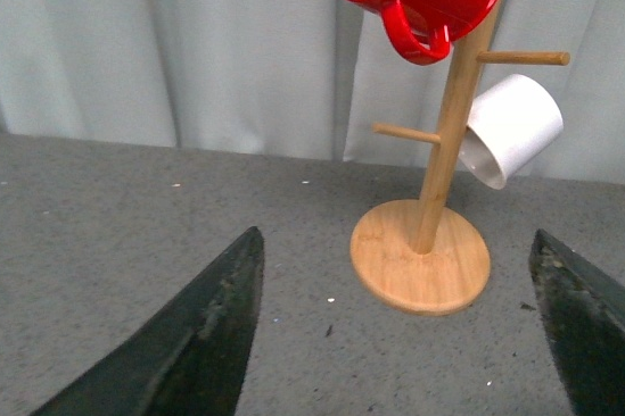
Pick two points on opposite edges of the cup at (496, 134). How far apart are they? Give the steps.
Real size ≈ 9.2 cm
Edge pixels: (465, 165), (545, 89)
Size in the image = √((545 - 465)² + (165 - 89)²) = 110 px
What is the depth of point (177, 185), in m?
0.48
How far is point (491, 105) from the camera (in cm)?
34.1
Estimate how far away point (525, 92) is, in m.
0.34
